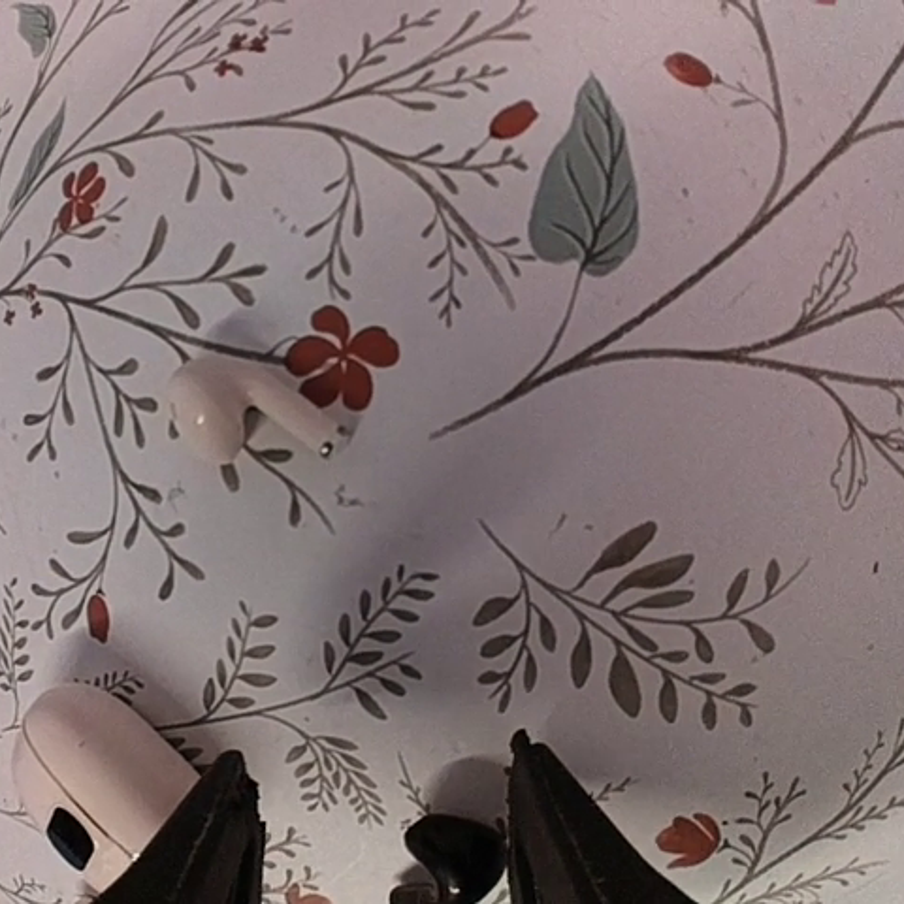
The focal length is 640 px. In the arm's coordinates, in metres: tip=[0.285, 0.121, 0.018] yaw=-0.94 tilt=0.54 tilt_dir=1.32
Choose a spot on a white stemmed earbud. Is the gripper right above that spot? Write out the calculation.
White stemmed earbud: pixel (213, 390)
Going straight down, the gripper lands at: (407, 742)
Error right in the image ~ -0.028 m
Error up in the image ~ 0.062 m
Image right, in the arm's axes = (cos(yaw), sin(yaw)) = (cos(-0.94), sin(-0.94)) = (0.590, -0.808)
Image up, in the arm's axes = (-sin(yaw), cos(yaw)) = (0.808, 0.590)
Move = error right * image right + error up * image up = -0.028 * (0.590, -0.808) + 0.062 * (0.808, 0.590) = (0.034, 0.059) m
Goal = tip + move = (0.285, 0.121) + (0.034, 0.059) = (0.319, 0.180) m
Length of the move = sqrt(0.034**2 + 0.059**2) = 0.068 m
Lined up (within 0.02 m)? 0.068 >= 0.02, so no
